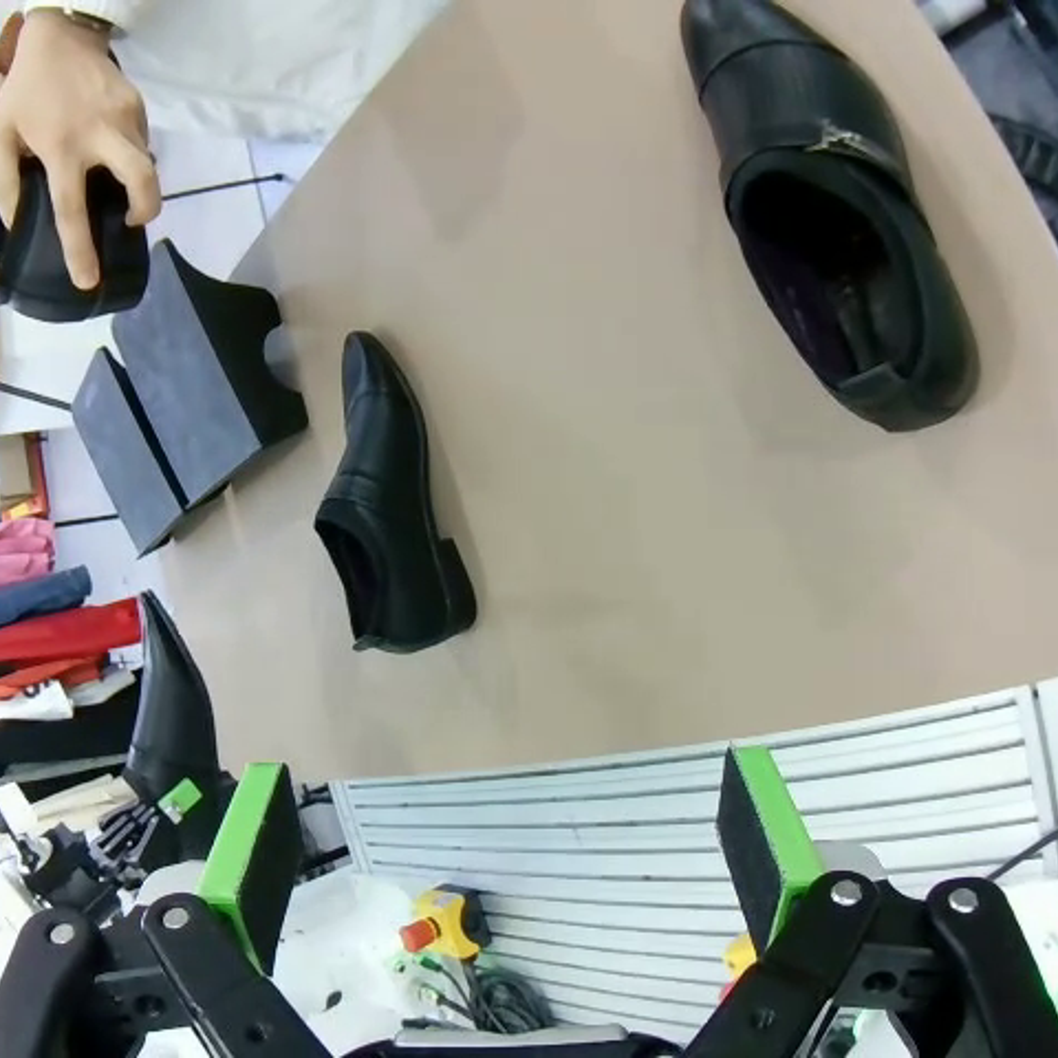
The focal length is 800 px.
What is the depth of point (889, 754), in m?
0.535
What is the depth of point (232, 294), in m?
0.770
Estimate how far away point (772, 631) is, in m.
0.453
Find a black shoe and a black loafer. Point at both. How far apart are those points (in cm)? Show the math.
Black shoe: pixel (404, 578), depth ≈ 59.7 cm
Black loafer: pixel (827, 219), depth ≈ 33.8 cm
Offset in the image plane ≈ 28.9 cm
Depth offset = 59.7 - 33.8 = 25.9 cm
Straight-line distance = √(offset in the image plane² + depth offset²) = √(28.9² + 25.9²) = 38.8 cm
